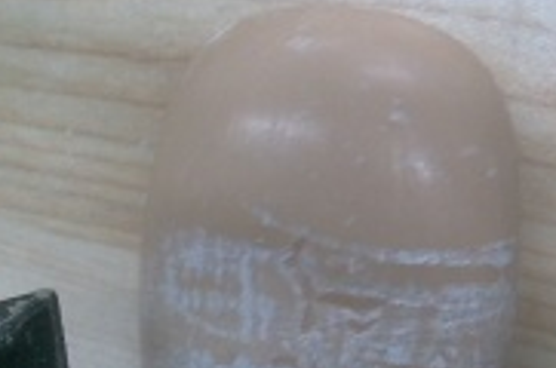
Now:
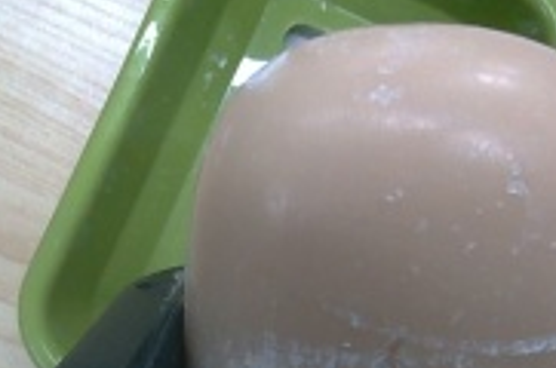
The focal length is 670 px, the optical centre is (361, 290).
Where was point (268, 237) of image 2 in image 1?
moved
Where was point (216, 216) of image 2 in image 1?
moved
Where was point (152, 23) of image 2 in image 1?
out of view
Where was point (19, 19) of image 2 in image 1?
out of view
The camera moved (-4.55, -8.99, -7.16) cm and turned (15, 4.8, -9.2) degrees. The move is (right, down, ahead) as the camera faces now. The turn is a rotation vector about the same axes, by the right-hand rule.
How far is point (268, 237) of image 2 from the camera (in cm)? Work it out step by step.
Match in image 1: it moved, so can't triangulate
Estimated depth ~ 7.4 cm
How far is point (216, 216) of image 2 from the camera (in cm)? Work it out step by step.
Match in image 1: it moved, so can't triangulate
Estimated depth ~ 7.8 cm
